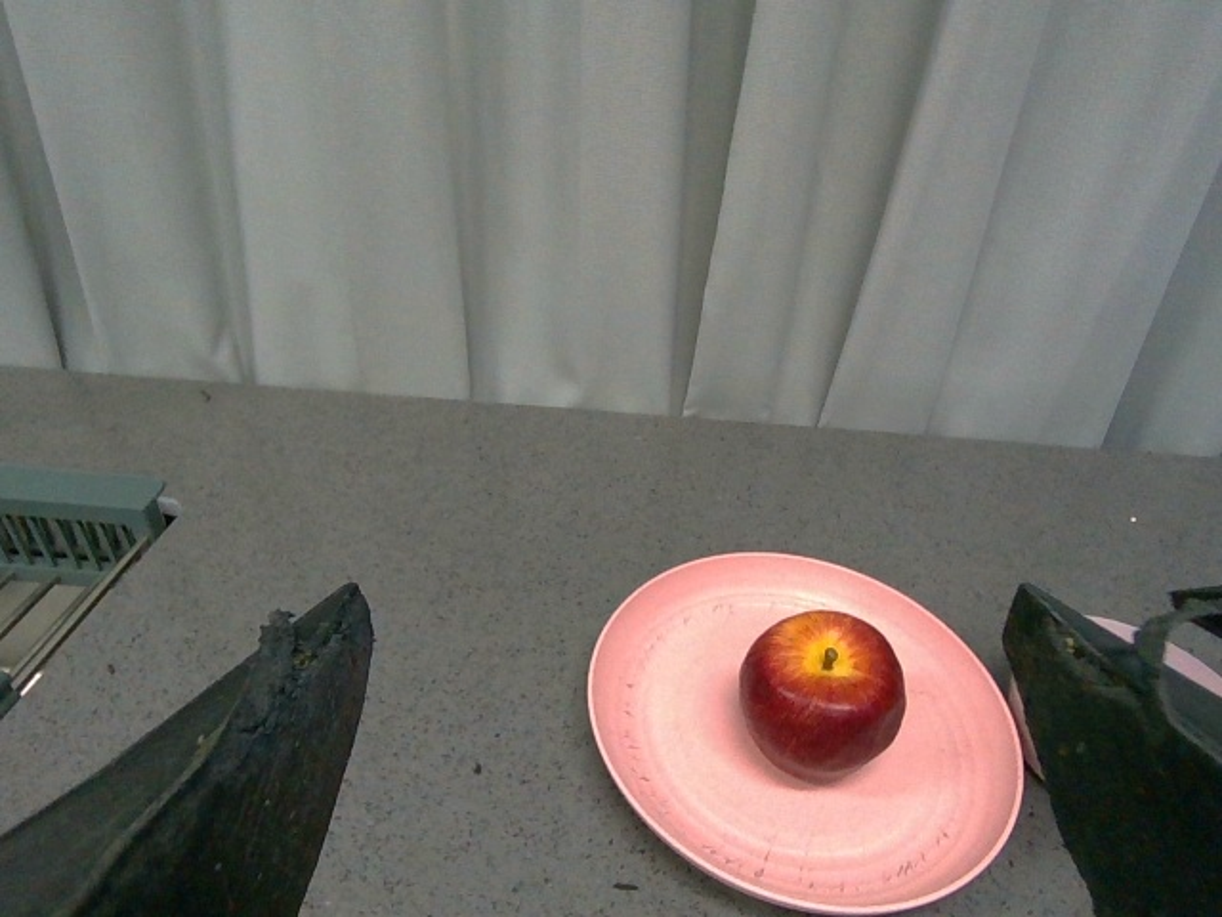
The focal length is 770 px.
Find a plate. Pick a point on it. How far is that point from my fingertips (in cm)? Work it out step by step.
Where the fingertips would meet: at (686, 608), depth ≈ 10.2 cm
Plate: at (881, 841), depth ≈ 36.5 cm
Ahead = object depth − fingertip depth = 36.5 − 10.2 = 26.3 cm
Right of the fingertips ≈ 12.1 cm
Down from the fingertips ≈ 16.1 cm
Straight-line distance = √(ahead² + right² + down²) = √(26.3² + 12.1² + 16.1²) = 33.1 cm
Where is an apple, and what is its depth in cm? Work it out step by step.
Position in the image: (821, 677)
Opposite edges: (785, 620), (858, 767)
Apparent span = √((858 − 785)² + (767 − 620)²) = 164 px
Actual span ≈ 7.6 cm
Depth = focal length × actual span / apparent span = 770 × 7.6 / 164 = 35.7 cm
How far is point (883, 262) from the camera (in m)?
0.61
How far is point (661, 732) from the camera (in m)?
0.41
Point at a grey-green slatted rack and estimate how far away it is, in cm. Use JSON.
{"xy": [73, 526], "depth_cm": 58.3}
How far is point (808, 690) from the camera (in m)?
0.36
